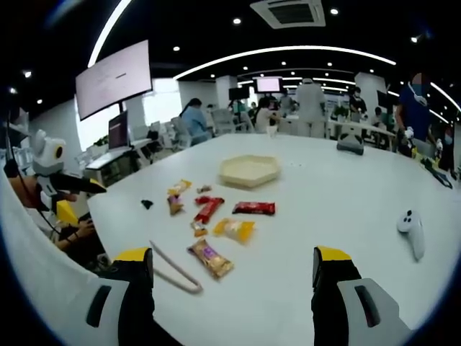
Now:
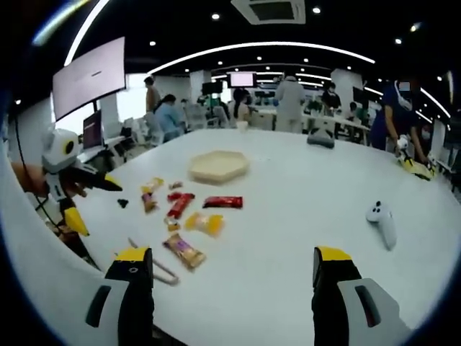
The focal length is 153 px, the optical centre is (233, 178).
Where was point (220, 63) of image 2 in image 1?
[245, 68]
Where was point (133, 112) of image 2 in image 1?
[160, 116]
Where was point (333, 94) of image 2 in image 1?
[359, 99]
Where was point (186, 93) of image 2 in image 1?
[213, 98]
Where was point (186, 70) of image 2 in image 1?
[212, 75]
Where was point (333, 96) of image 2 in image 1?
[359, 101]
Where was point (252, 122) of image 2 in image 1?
[280, 128]
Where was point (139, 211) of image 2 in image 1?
[164, 213]
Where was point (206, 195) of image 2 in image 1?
[236, 200]
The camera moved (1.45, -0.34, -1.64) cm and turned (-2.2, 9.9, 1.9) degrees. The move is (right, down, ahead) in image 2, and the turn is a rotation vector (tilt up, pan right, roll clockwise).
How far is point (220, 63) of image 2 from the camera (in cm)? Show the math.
Match in image 1: (245, 68)
Lens distortion: too large to triangulate
Depth ≈ 461.7 cm
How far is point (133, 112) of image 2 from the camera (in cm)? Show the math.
Match in image 1: (160, 116)
Lens distortion: too large to triangulate
Depth ≈ 392.7 cm
